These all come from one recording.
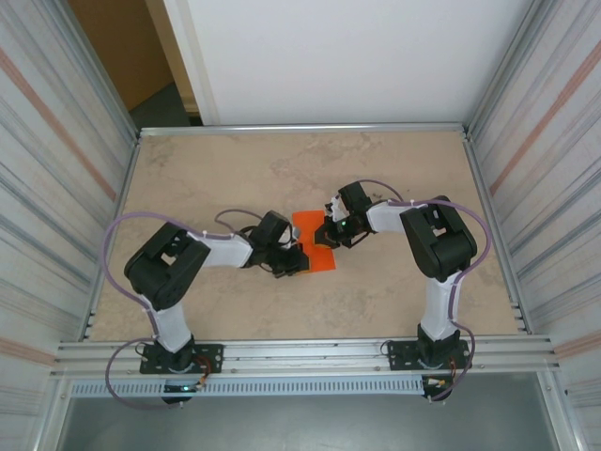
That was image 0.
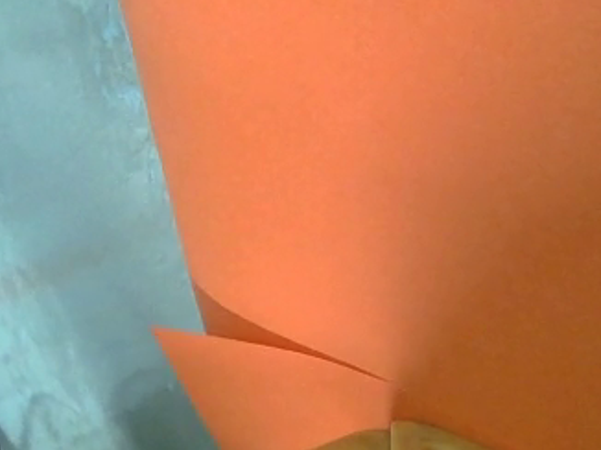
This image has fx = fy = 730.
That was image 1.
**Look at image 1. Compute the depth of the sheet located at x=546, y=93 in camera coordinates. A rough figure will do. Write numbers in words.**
Six centimetres.

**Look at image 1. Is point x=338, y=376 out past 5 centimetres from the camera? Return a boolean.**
True

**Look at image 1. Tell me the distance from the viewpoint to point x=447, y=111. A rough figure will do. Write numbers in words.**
Seven centimetres.

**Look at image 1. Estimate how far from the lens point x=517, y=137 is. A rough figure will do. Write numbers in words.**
Six centimetres.

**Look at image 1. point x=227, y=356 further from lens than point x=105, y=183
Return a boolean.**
False

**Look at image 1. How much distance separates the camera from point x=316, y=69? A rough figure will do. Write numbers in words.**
Eight centimetres.

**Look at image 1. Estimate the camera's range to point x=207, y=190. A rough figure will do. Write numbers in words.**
Eleven centimetres.

